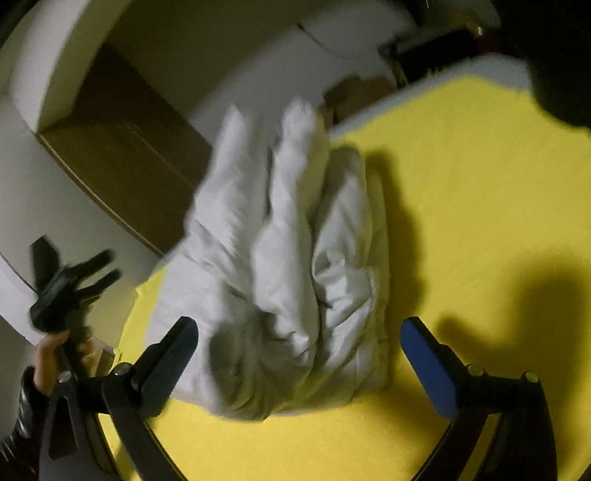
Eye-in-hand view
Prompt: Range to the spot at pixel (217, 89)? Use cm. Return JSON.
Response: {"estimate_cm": 143.8}

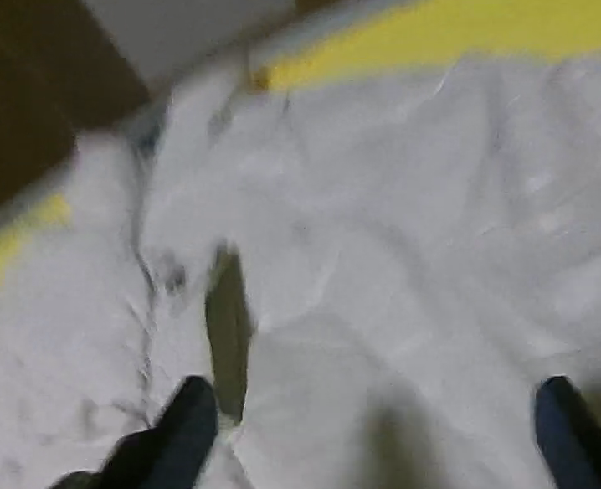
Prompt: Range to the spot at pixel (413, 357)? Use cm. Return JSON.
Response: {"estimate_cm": 18.8}

